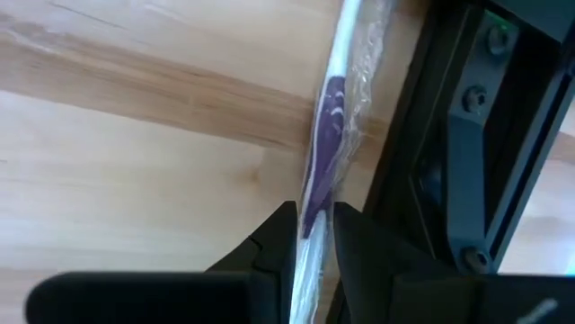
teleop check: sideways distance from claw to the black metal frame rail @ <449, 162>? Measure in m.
Roughly 0.043 m right for the black metal frame rail @ <449, 162>.
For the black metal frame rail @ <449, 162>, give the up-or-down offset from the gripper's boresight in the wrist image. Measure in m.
Looks like 0.022 m up.
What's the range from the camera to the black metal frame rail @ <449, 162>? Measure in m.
It's roughly 0.096 m from the lens.
